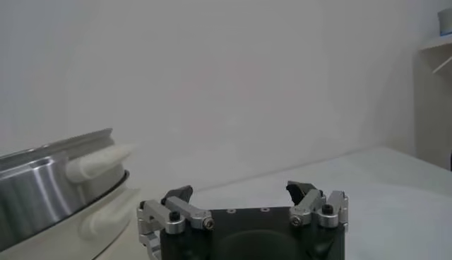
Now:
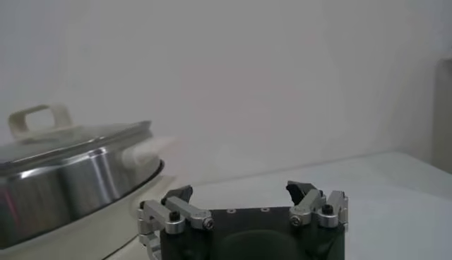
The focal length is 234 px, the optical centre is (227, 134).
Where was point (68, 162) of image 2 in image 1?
[3, 176]
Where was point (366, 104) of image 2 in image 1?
[349, 100]
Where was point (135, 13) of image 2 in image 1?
[103, 17]
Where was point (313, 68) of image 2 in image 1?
[291, 66]
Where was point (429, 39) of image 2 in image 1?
[406, 30]
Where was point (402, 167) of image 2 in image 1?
[390, 162]
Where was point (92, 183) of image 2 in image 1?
[35, 199]
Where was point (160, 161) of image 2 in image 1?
[125, 171]
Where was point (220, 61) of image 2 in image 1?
[196, 63]
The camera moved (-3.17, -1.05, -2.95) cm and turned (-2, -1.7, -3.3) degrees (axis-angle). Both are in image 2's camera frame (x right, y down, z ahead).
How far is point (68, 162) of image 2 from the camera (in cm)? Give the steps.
In image 1: (3, 176)
Lens distortion: small
Without the rotation = (3, 176) rotated by (2, 1.7, 3.3) degrees = (15, 154)
Disparity in x = 15 - 68 = -53 px
Pixels from centre = 15 - 227 = -212 px
Depth = (focal length * move right - pixels from centre * move ahead) / disparity = (234 * (-3.17) - (-212) * (-2.95)) / (-53) = (-741.78 - 625.4) / (-53) = -1367.18 / (-53) = 25.8 cm
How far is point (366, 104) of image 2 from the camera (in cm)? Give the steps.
In image 1: (349, 100)
Lens distortion: small
Without the rotation = (349, 100) rotated by (2, 1.7, 3.3) degrees = (361, 98)
Disparity in y = 98 - 104 = -6 px, too small to triangulate
Depth by eye ≈ 57.5 cm
